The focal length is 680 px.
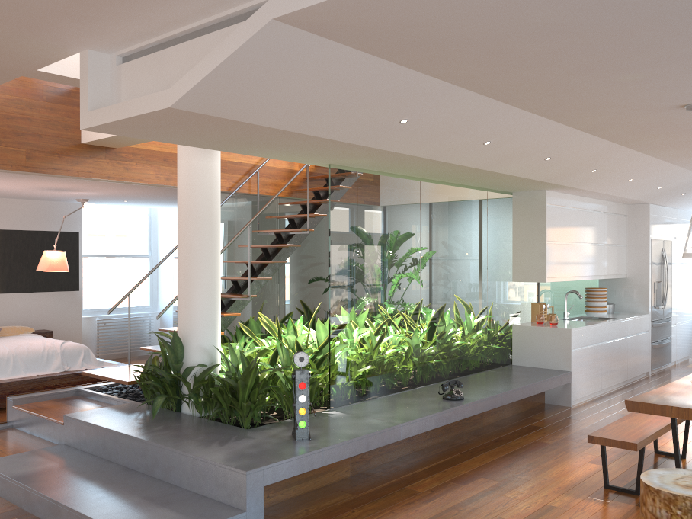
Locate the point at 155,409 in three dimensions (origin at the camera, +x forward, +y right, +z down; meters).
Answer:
(4.88, -1.36, 1.08)

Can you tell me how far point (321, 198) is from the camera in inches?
305

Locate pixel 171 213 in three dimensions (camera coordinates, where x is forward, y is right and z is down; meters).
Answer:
(10.84, -2.78, -0.73)

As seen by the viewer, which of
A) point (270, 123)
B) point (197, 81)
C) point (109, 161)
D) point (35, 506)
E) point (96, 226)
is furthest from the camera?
point (96, 226)

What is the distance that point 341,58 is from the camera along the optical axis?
3.25 m

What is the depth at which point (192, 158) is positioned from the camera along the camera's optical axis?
5129 mm

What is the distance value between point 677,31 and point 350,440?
2945 millimetres

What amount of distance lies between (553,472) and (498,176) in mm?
2549

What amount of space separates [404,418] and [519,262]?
10.0 feet

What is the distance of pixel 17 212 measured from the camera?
925 centimetres

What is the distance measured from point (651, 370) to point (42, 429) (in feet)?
24.1

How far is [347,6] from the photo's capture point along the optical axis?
8.74 feet

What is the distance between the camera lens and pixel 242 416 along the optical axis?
4.62m

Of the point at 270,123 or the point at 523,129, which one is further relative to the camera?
the point at 523,129

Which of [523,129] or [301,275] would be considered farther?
[301,275]

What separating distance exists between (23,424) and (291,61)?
13.3 feet

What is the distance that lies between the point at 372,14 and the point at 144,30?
54.0 inches

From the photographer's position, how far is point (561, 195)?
7.40 m

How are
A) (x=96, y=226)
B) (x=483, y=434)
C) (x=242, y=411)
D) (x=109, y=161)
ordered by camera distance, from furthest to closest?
(x=96, y=226) → (x=109, y=161) → (x=483, y=434) → (x=242, y=411)

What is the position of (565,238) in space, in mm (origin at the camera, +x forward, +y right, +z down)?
(7492, 2454, -230)

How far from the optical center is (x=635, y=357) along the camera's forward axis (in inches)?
331

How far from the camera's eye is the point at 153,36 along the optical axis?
359 cm

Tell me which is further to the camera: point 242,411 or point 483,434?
point 483,434
